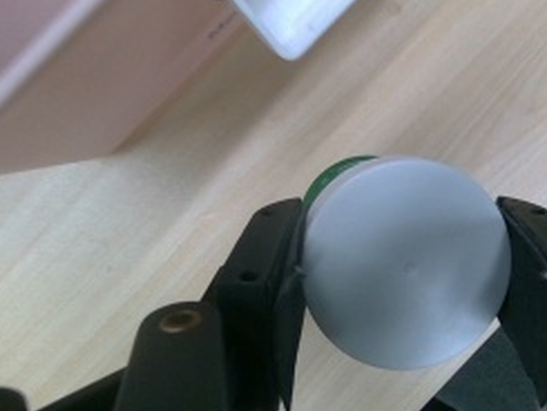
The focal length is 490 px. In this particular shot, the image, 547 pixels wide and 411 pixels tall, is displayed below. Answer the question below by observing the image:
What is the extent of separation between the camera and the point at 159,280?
9.06 inches

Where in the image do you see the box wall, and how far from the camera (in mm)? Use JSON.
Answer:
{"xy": [23, 94], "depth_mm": 97}

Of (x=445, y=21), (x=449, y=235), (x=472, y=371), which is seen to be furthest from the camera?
(x=472, y=371)

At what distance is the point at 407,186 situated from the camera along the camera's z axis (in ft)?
0.28

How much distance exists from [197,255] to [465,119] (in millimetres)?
142

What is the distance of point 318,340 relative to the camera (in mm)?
238

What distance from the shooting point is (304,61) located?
217 millimetres

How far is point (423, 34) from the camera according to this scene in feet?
0.71

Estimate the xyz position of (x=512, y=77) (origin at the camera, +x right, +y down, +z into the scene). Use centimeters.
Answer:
(11.6, -6.3, 22.0)

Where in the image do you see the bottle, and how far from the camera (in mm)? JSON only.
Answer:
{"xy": [405, 273], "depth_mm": 88}

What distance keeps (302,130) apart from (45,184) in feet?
0.36

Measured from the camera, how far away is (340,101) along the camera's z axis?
22.0 centimetres

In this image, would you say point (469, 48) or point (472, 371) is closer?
point (469, 48)

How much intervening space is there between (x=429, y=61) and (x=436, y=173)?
15.1 centimetres

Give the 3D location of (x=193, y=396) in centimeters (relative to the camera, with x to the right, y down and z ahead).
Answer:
(-0.9, 2.2, 5.7)

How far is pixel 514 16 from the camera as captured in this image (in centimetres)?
21.6

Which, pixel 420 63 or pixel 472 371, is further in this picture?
pixel 472 371

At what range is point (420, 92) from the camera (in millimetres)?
220

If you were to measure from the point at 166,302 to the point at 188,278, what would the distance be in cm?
1.5
